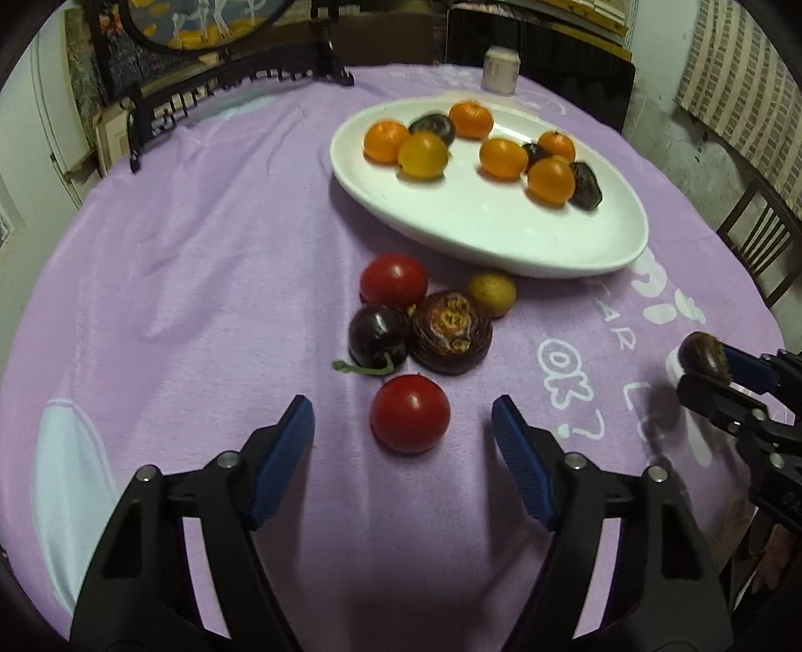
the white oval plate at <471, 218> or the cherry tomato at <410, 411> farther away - The white oval plate.
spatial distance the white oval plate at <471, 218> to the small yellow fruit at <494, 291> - 7.2 centimeters.
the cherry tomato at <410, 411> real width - 2.9 centimeters.
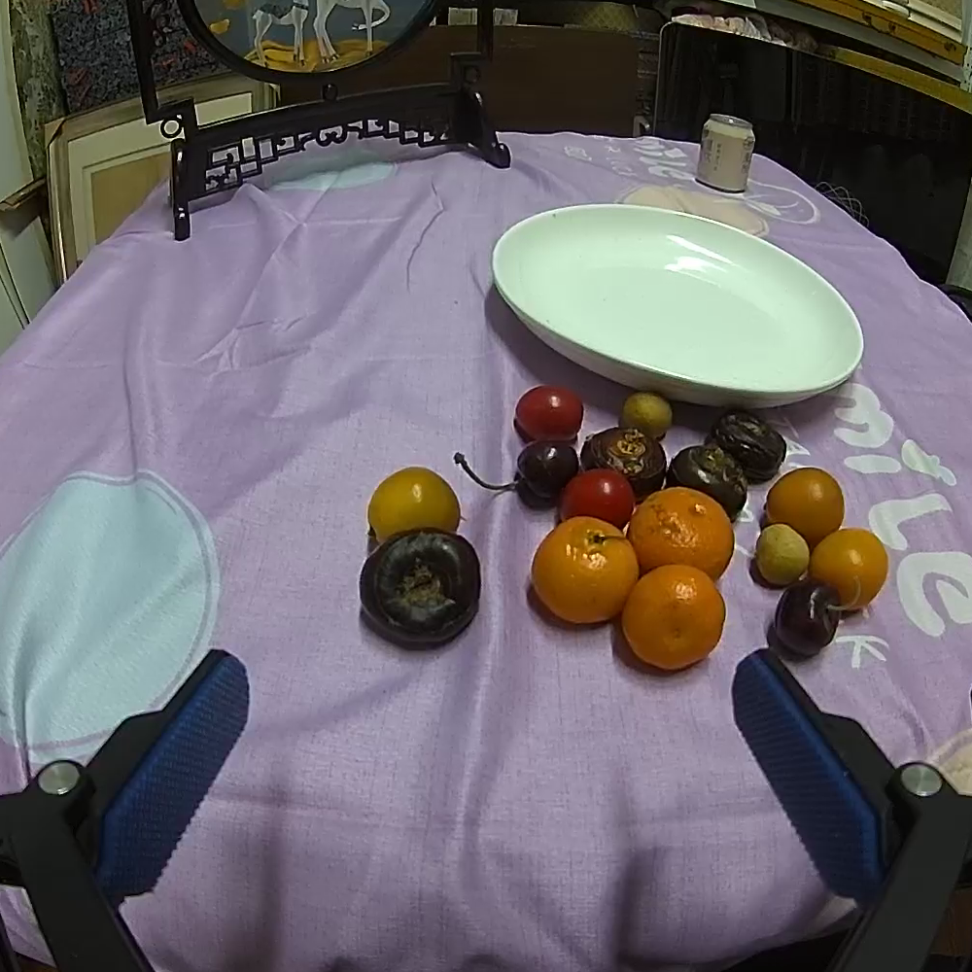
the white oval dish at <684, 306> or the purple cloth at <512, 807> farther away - The white oval dish.
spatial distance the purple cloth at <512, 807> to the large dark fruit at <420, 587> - 8.5 centimeters.
